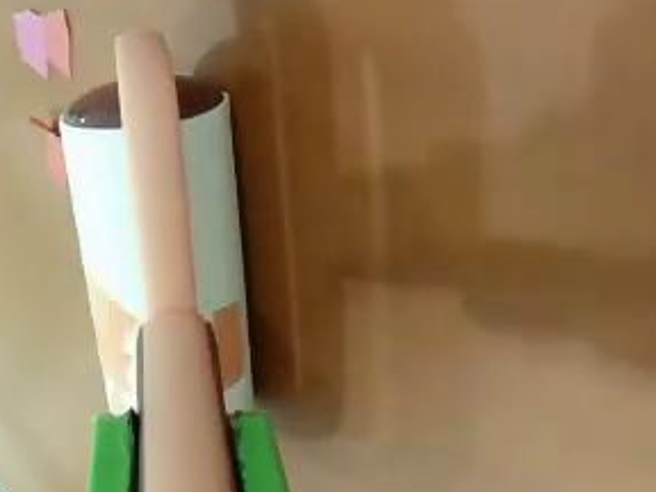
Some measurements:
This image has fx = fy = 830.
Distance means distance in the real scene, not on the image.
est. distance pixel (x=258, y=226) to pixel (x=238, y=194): 0.5 in
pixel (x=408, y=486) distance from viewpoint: 8.3 in
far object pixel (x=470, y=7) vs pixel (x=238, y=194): Pixel (x=238, y=194)
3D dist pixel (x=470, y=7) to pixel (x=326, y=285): 3.4 in
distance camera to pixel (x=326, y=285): 8.4 in
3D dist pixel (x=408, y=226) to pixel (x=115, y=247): 2.7 in
